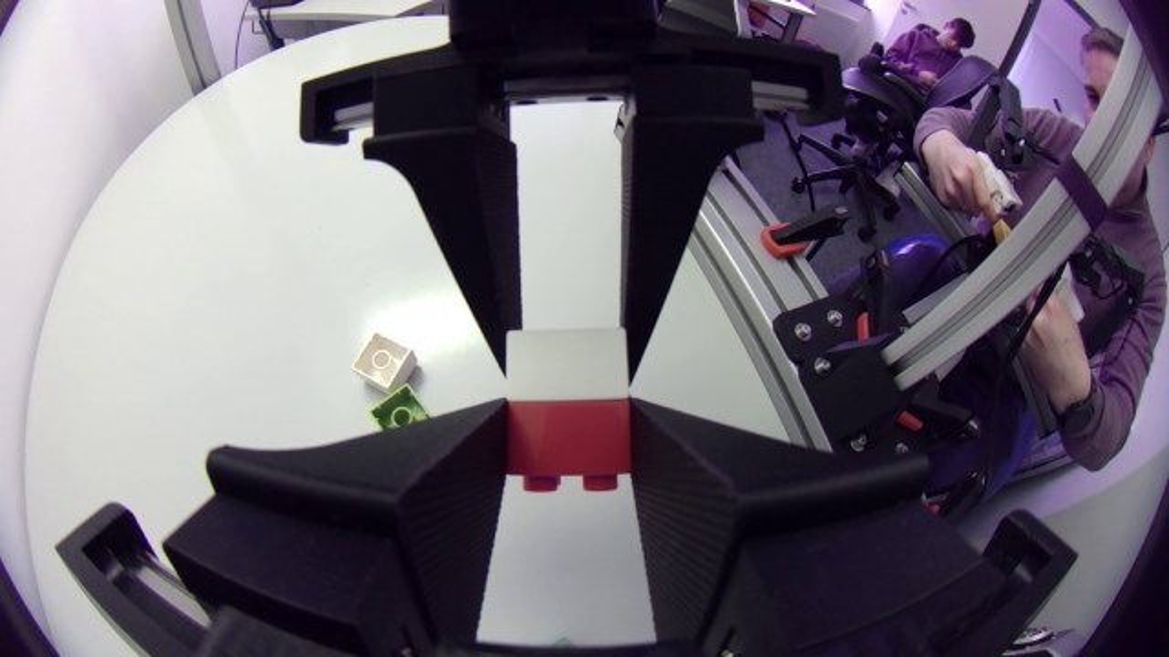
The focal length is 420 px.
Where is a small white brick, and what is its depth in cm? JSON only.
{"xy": [567, 364], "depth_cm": 11.0}
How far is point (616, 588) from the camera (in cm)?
20.2
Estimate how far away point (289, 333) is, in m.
0.268
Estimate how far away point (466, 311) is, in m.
0.296
